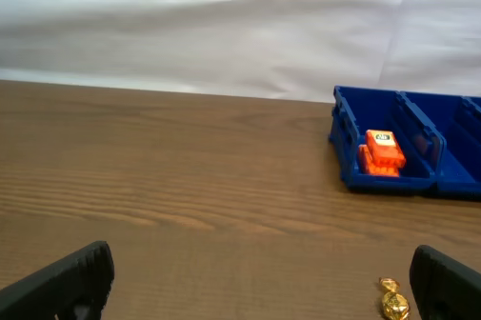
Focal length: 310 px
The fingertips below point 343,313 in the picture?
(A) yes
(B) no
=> B
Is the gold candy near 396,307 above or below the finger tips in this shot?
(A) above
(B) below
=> B
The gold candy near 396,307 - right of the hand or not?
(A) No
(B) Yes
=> B
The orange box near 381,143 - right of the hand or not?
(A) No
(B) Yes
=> B
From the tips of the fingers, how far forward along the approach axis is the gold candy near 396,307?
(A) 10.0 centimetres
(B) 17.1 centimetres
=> A
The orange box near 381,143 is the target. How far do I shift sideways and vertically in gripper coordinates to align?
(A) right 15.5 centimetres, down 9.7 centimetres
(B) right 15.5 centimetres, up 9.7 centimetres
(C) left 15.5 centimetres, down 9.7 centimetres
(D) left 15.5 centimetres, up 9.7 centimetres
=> A
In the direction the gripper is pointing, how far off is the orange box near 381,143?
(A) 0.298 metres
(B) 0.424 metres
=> A
